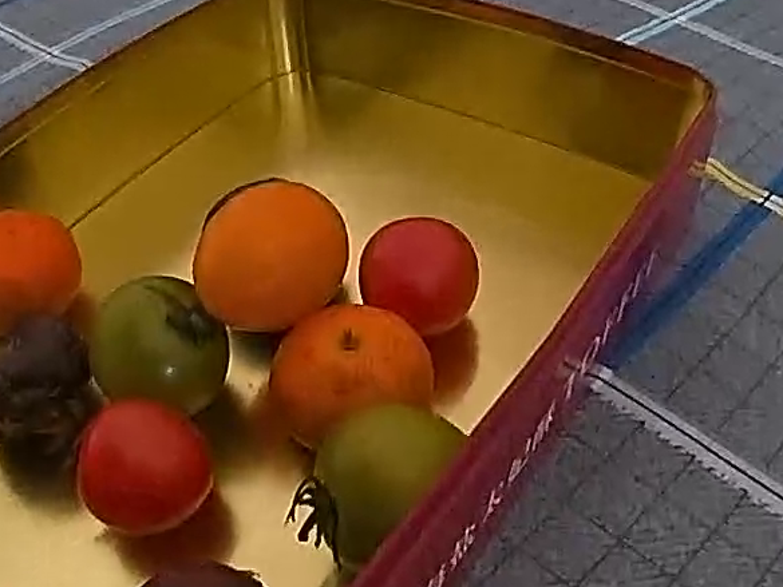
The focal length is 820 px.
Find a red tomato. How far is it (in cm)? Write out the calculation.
Position in the image: (139, 459)
Edge pixels: (144, 399), (144, 534)
Size in the image = 534 - 399 = 135 px
Real size ≈ 3.0 cm
Depth = focal length · real size / size in the image = 820 · 3.0 / 135 = 18.2 cm
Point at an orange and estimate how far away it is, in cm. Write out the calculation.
Position in the image: (273, 254)
Edge pixels: (200, 296), (339, 214)
Size in the image = √((339 - 200)² + (296 - 214)²) = 161 px
Real size ≈ 3.8 cm
Depth = focal length · real size / size in the image = 820 · 3.8 / 161 = 19.4 cm
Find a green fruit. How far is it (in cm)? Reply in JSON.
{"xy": [154, 338], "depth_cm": 18.3}
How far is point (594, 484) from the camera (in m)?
0.195
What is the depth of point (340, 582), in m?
0.179
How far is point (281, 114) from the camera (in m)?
0.291
